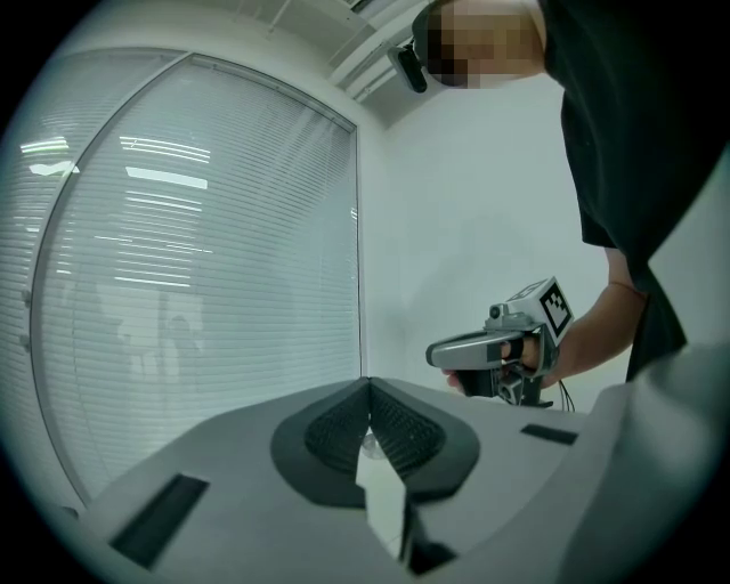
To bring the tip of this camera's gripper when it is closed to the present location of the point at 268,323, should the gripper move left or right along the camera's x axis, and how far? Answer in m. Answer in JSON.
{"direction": "left", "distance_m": 0.287}

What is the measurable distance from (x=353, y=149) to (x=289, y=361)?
41.77 inches

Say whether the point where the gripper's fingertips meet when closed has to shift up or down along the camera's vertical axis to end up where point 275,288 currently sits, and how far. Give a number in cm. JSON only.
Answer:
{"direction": "up", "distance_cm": 6.3}

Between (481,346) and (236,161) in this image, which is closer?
(481,346)

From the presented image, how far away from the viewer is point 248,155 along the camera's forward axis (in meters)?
0.437

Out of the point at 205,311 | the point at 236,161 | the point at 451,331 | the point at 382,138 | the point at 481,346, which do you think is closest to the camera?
the point at 481,346

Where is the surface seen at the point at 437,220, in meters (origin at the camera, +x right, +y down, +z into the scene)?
(0.346, -0.340, 0.757)

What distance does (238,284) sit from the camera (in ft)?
1.346

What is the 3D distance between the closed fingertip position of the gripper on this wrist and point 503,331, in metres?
0.167

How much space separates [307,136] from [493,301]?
1071mm

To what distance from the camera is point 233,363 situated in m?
0.369

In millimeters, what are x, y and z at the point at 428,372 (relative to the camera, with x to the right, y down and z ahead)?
(288, 372, 720)

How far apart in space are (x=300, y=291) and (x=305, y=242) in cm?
17.3

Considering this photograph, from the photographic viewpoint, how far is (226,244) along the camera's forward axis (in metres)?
0.393

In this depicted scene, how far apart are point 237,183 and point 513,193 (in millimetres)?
1023

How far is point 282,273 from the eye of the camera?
502mm

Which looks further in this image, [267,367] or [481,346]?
[267,367]

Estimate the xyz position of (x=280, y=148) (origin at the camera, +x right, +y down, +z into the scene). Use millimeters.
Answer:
(-335, -561, 521)

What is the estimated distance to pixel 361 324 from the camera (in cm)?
67.6

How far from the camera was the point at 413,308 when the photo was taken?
2.648 ft

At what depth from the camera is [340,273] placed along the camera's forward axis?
65.5cm

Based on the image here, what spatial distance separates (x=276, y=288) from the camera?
484 millimetres

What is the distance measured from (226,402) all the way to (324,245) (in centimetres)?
58.3

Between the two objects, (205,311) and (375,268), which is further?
(375,268)

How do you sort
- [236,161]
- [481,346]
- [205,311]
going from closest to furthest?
[481,346]
[205,311]
[236,161]

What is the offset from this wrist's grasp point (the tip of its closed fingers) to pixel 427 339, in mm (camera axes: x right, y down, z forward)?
(275, 167, 638)

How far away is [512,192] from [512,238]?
0.212 m
